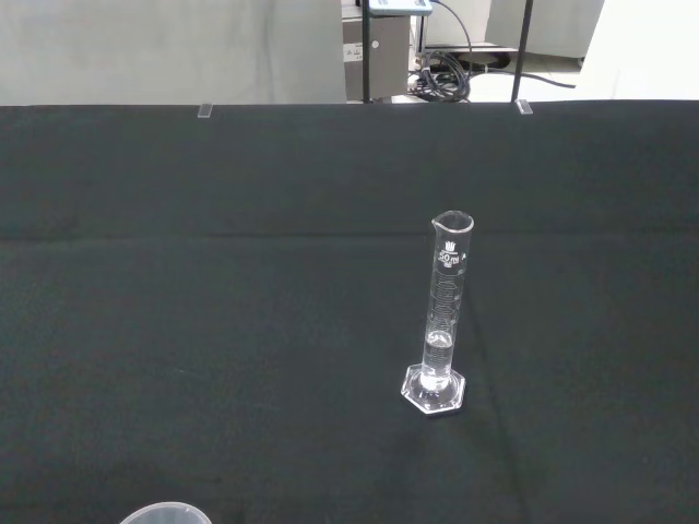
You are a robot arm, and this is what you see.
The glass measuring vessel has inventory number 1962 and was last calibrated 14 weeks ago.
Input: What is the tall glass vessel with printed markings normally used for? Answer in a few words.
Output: Measuring liquid volumes
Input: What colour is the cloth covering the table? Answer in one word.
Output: Black
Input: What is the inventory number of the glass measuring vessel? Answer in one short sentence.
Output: Its inventory number is 1962.
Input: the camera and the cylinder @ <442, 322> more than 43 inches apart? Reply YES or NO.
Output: NO.
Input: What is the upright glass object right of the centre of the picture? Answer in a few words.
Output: A graduated cylinder
